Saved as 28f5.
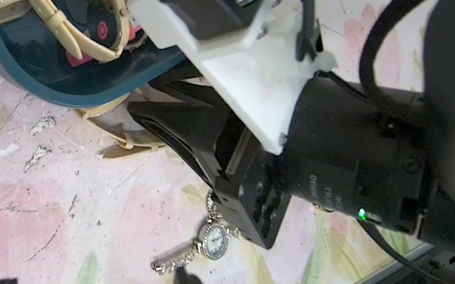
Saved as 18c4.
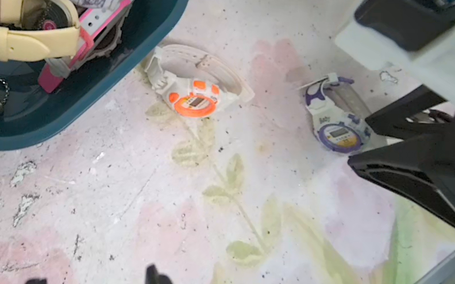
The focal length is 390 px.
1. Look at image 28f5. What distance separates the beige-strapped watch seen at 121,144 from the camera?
0.263 m
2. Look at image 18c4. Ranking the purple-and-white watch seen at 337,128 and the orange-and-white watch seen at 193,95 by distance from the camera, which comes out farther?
the purple-and-white watch
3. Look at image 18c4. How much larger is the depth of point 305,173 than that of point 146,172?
0.066 m
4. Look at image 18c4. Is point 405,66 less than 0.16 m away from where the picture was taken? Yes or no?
no
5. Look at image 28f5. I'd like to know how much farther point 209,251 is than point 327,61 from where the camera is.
0.118 m
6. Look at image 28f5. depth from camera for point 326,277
0.430 m
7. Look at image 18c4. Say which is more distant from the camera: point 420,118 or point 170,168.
point 420,118
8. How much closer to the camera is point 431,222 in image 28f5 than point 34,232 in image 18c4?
0.029 m
